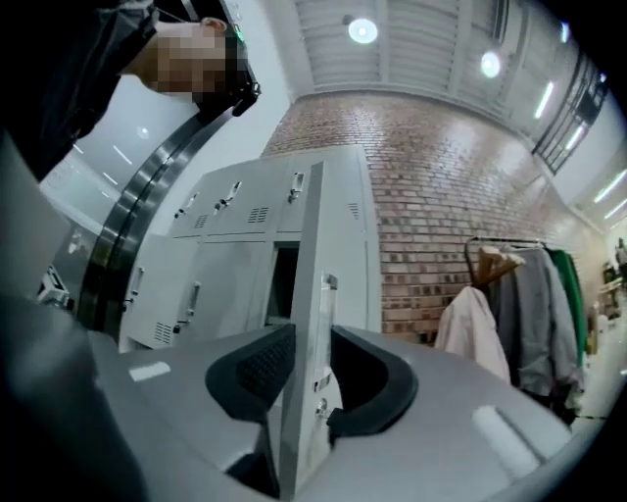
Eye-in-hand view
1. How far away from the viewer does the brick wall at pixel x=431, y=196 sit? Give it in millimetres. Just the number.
926
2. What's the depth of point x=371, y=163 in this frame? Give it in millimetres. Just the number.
1164
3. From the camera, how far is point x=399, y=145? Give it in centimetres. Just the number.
124.7
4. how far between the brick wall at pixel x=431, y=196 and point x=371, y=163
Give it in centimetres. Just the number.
58.2
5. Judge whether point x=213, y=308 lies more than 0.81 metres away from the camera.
nope
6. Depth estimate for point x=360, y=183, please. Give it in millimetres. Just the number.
472
